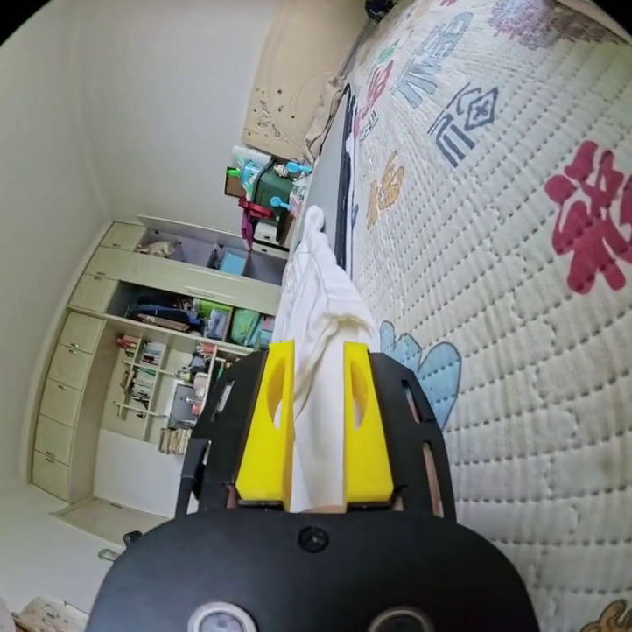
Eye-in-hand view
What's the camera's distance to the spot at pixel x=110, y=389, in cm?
297 centimeters
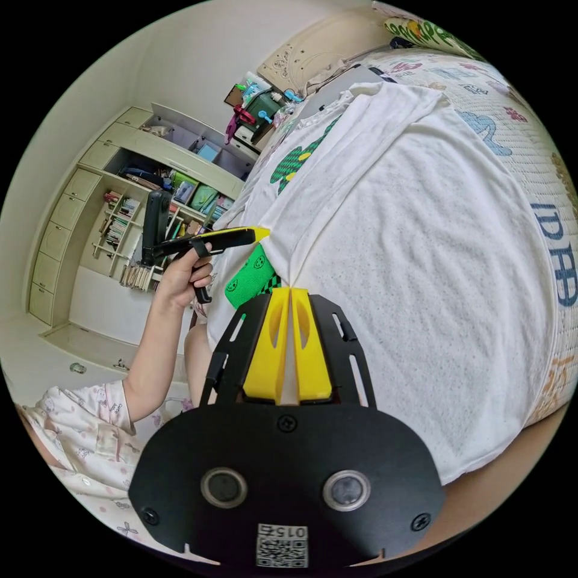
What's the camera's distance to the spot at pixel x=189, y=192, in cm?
243 centimeters
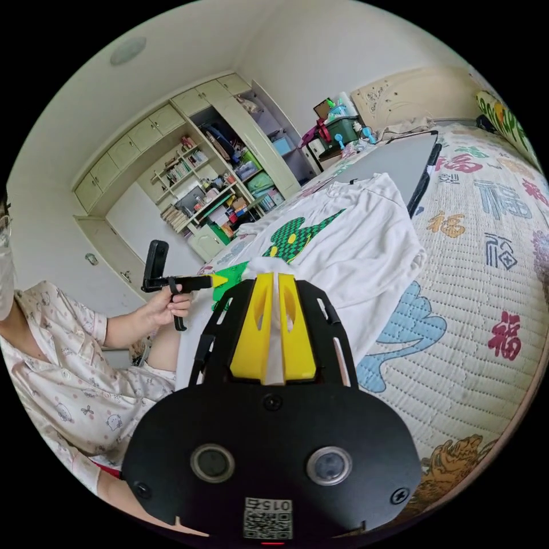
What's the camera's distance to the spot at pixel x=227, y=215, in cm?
324 centimeters
